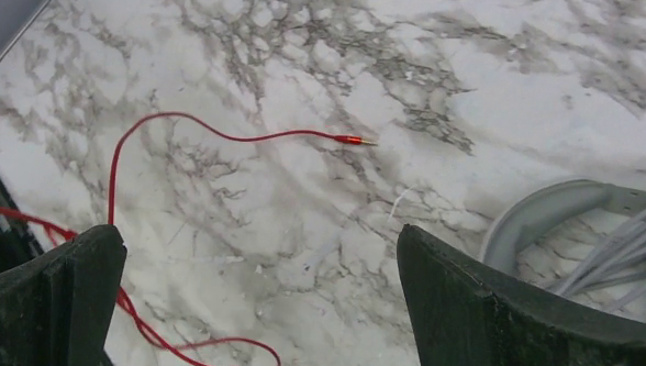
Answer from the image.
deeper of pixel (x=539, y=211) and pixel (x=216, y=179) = Pixel (x=216, y=179).
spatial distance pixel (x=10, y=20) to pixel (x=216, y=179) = 453mm.
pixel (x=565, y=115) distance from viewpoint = 397mm.
